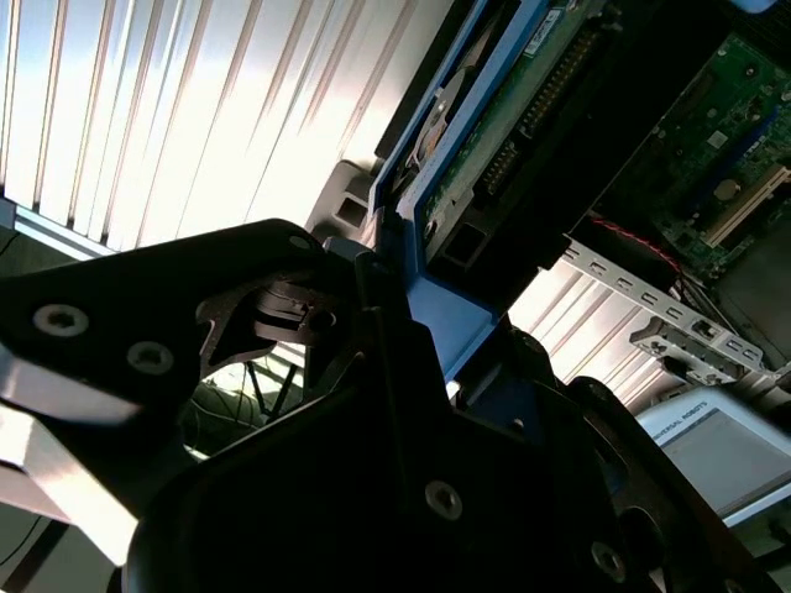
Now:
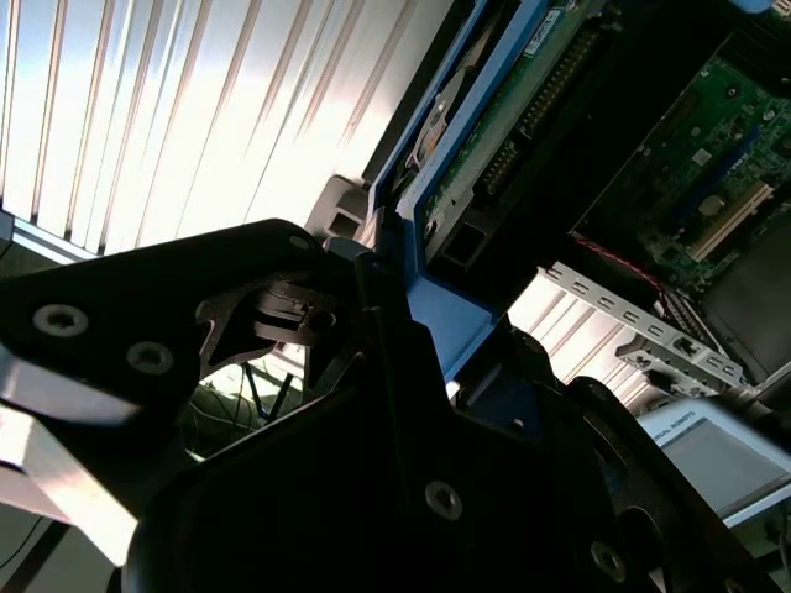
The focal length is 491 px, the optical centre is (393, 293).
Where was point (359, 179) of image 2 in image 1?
[367, 163]
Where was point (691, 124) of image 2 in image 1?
[707, 105]
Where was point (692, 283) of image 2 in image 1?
[706, 270]
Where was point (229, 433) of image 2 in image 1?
[231, 430]
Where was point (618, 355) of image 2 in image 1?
[632, 341]
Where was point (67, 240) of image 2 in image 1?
[69, 228]
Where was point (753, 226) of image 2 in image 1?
[768, 211]
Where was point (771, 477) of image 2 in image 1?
[782, 470]
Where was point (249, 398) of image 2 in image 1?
[251, 395]
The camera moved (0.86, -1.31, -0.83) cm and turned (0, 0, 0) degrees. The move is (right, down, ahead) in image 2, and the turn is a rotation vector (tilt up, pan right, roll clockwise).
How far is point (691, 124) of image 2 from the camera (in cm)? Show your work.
In image 1: (707, 105)
Lens distortion: small
Without the rotation = (707, 105) rotated by (0, 0, 0) degrees = (707, 105)
Parallax in y = 105 − 124 = -19 px
Pixels from centre = 105 − 293 = -188 px
Depth = (focal length × move down − pixels from centre × move ahead) ÷ parallax = (491 × (-1.31) − (-188) × (-0.83)) ÷ (-19) = (-643.21 − 156.04) ÷ (-19) = -799.25 ÷ (-19) = 42.1 cm
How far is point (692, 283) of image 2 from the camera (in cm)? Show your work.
In image 1: (706, 270)
Lens distortion: small
Without the rotation = (706, 270) rotated by (0, 0, 0) degrees = (706, 270)
Parallax in x = 706 − 692 = 14 px
Pixels from centre = 706 − 393 = 313 px
Depth = (focal length × move right − pixels from centre × move ahead) ÷ parallax = (491 × 0.86 − 313 × (-0.83)) ÷ 14 = (422.26 − (-259.79)) ÷ 14 = 682.05 ÷ 14 = 48.7 cm
